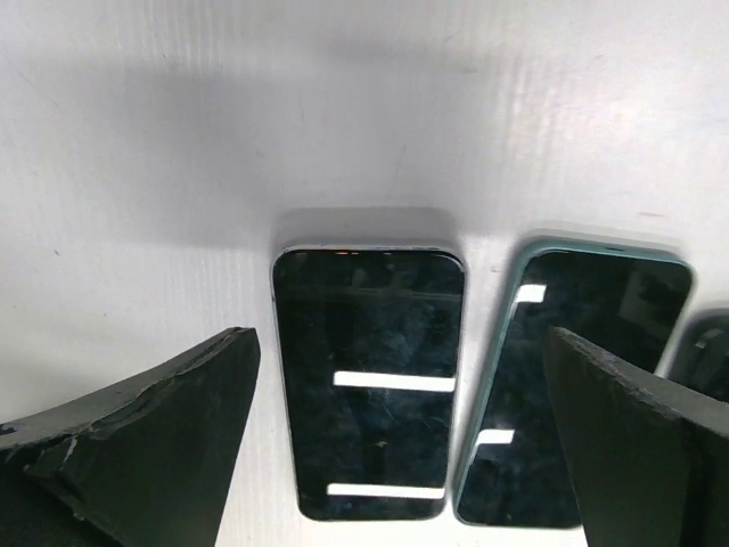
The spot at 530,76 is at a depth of 15.5 cm.
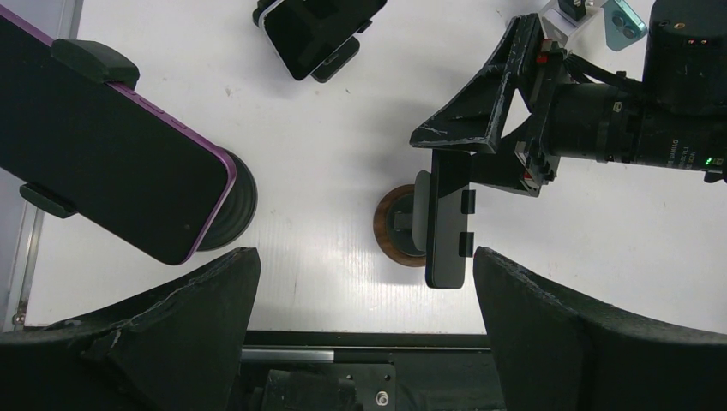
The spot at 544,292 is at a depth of 9.4 cm.
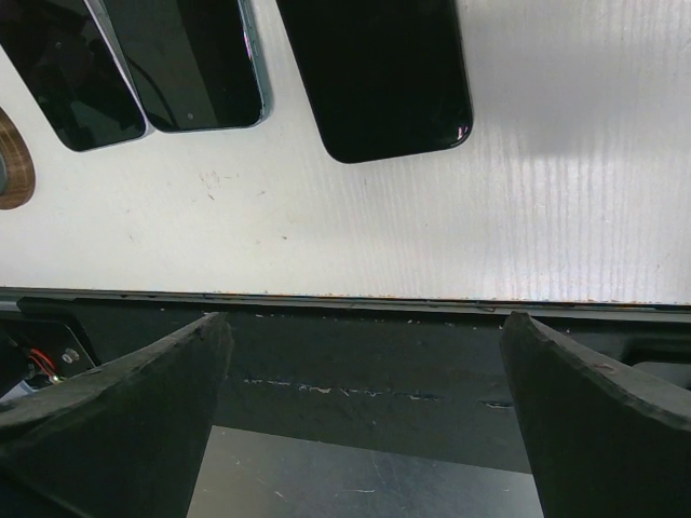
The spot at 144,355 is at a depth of 10.4 cm.
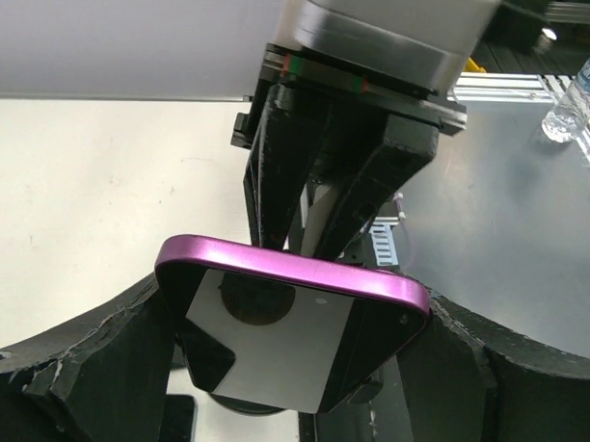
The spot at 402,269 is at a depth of 58.1 cm.
